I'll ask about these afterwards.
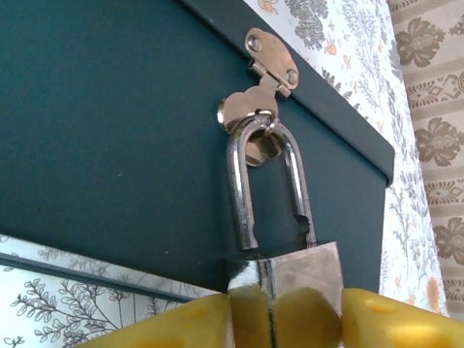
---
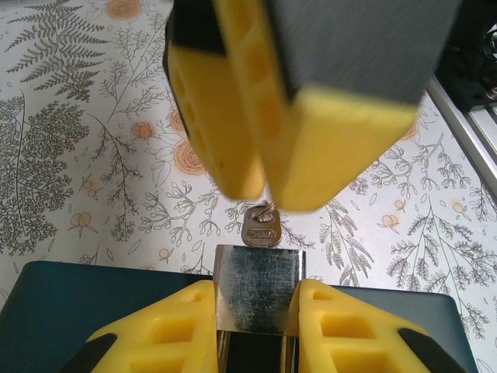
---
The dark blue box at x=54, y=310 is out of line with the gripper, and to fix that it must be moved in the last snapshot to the right.
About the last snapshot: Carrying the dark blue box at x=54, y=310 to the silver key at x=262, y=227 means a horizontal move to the right in the frame.
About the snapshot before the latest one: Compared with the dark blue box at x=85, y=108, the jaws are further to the right in the image.
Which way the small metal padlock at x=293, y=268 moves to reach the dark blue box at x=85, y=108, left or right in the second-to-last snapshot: left.
